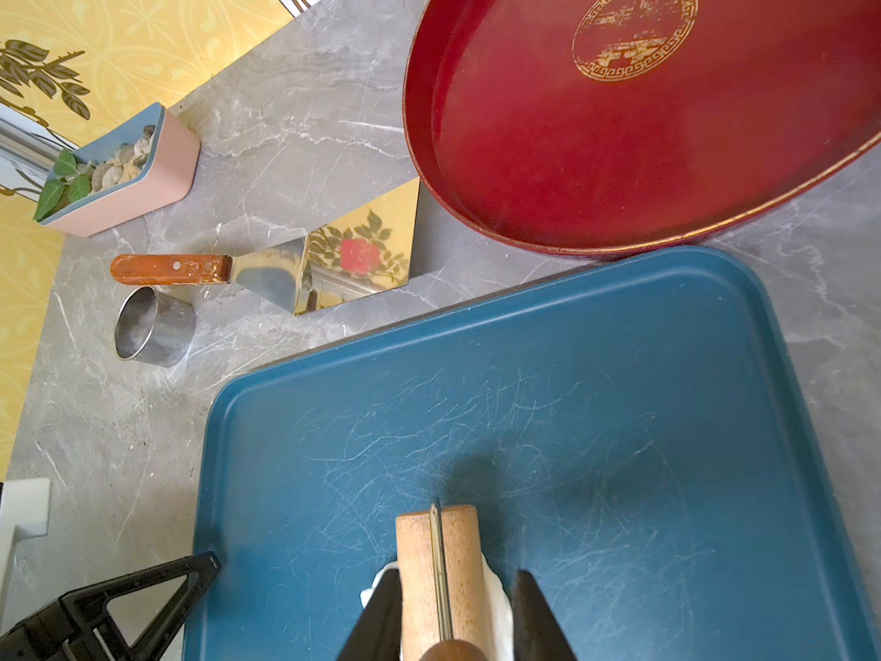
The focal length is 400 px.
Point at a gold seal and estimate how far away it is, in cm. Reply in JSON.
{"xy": [631, 33], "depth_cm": 24.8}
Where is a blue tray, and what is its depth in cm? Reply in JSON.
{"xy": [591, 402], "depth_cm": 20.8}
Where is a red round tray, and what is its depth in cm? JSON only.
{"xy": [611, 126], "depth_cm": 24.0}
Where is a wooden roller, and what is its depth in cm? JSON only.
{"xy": [459, 517], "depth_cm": 18.6}
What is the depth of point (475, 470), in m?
0.23
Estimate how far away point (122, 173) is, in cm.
47.2
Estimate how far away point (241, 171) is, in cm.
41.7
